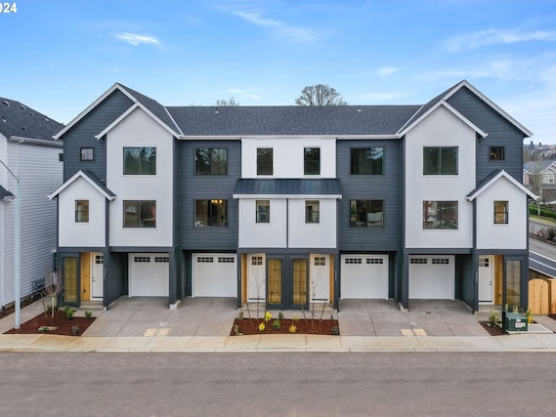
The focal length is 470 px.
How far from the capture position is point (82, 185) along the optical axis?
2292cm

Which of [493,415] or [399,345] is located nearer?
[493,415]

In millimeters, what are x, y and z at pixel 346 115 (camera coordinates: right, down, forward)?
(3812, -5171, 26099)

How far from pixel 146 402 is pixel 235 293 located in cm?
1223

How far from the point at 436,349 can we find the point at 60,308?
690 inches

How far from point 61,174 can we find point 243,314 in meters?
14.7

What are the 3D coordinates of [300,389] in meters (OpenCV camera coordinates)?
(0.67, 5.40, 14.03)

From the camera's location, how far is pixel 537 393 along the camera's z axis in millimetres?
13663

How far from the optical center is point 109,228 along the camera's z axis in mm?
23258

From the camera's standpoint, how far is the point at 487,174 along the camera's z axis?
2318cm

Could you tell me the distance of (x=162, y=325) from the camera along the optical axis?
20.8 metres

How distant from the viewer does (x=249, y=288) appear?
81.1 feet

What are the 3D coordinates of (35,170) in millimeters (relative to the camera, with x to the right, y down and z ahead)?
(-13106, -2063, 25615)

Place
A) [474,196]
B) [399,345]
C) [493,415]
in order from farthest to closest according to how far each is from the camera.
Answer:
1. [474,196]
2. [399,345]
3. [493,415]

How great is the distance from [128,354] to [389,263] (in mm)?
13716

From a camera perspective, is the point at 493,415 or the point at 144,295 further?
the point at 144,295

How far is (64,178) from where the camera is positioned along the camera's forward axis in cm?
2432

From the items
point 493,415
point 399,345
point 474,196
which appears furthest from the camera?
point 474,196

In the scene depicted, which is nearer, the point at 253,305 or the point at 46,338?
the point at 46,338

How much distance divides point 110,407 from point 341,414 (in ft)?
20.5

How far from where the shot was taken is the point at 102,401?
1324cm

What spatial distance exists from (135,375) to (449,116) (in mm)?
17794

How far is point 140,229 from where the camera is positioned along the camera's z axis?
23.3 meters
